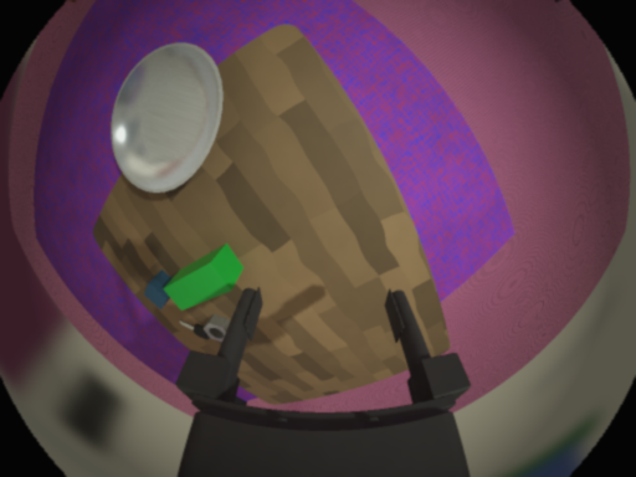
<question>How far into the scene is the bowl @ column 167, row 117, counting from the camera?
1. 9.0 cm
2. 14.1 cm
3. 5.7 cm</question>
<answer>2</answer>
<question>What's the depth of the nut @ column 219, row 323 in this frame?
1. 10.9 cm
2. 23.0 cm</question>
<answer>2</answer>
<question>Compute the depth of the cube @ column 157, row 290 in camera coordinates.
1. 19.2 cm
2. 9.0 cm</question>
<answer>1</answer>
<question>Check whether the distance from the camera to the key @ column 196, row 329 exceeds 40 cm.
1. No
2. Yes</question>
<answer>1</answer>
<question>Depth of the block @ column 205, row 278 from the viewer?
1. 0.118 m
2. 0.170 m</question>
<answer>2</answer>
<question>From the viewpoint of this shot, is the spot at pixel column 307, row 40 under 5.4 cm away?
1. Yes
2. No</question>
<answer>2</answer>
